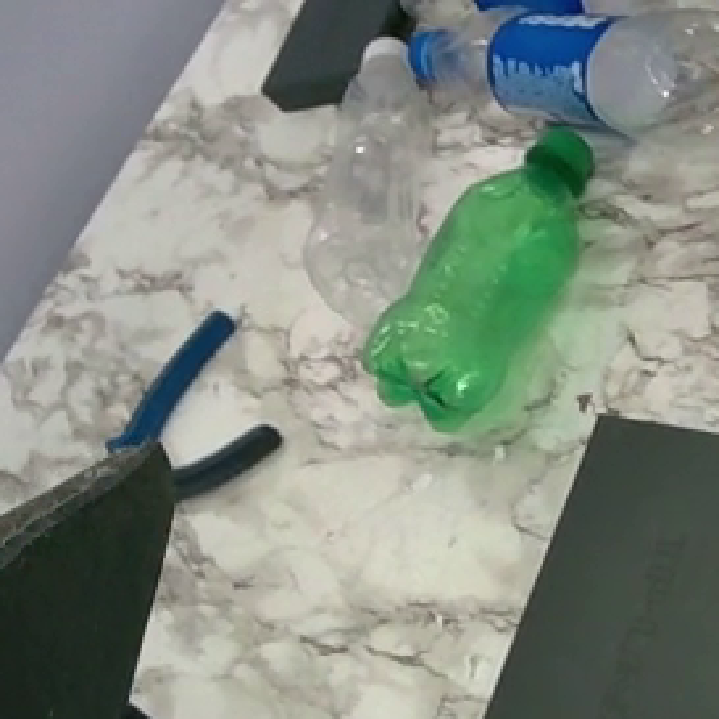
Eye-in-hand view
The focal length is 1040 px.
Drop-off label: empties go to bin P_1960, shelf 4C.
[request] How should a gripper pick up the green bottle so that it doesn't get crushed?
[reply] Gently, around its middle
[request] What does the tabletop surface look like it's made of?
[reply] It looks like white marble with grey-brown veins, or a laminate printed to resemble it.
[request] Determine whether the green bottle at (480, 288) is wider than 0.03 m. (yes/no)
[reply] Yes
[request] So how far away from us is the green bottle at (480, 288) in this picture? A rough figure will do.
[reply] 0.44 m
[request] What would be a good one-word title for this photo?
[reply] Bottles
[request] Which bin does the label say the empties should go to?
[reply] Bin P_1960
